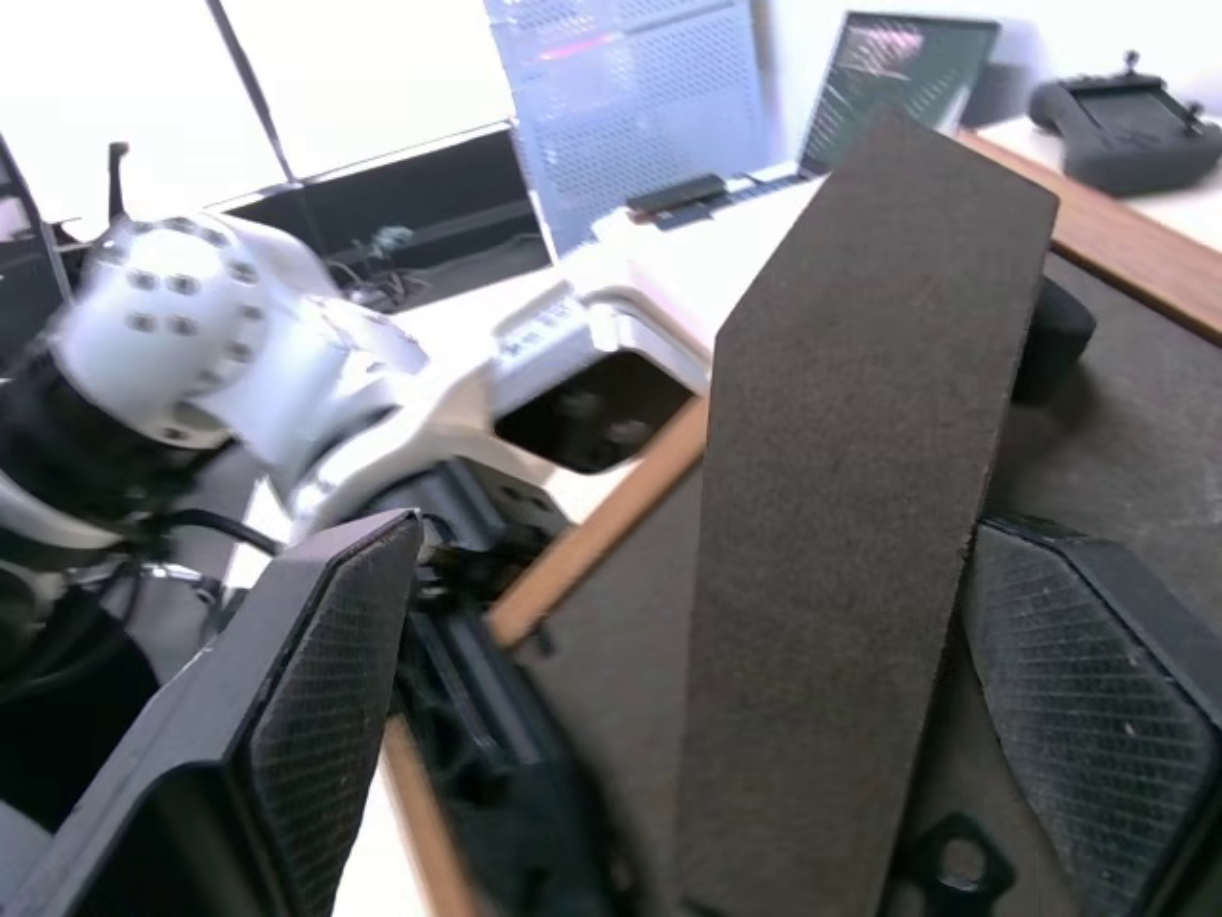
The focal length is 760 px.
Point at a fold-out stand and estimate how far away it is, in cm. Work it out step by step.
Pixel: (862, 495)
Edges: (702, 487), (965, 555)
Apparent span = sqrt((965 - 702)^2 + (555 - 487)^2) = 272 px
True span ≈ 3.4 cm
Distance = focal length * true span / apparent span = 760 * 3.4 / 272 = 9.5 cm
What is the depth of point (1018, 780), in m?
0.08
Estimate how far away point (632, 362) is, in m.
0.16
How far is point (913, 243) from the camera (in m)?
0.11
